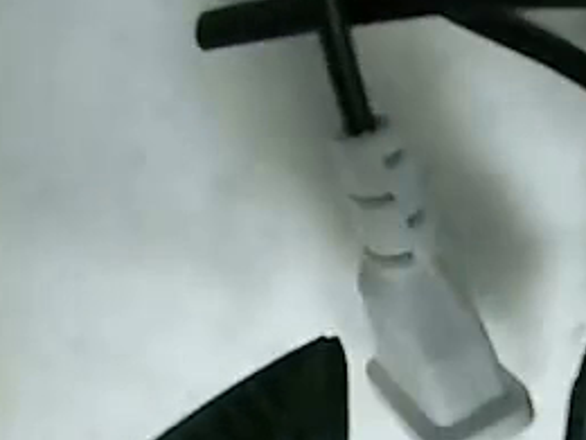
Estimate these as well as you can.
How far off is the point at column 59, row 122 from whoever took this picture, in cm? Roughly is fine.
Somewhere near 13 centimeters.

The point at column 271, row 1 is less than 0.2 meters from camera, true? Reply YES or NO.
YES

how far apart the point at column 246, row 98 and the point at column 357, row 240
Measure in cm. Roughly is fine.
I get 2 centimeters.

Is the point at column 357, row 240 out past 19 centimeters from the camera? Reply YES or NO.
NO

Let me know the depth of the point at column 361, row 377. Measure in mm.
It's about 140 millimeters away.

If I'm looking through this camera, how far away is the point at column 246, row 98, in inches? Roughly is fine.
Roughly 5 inches.

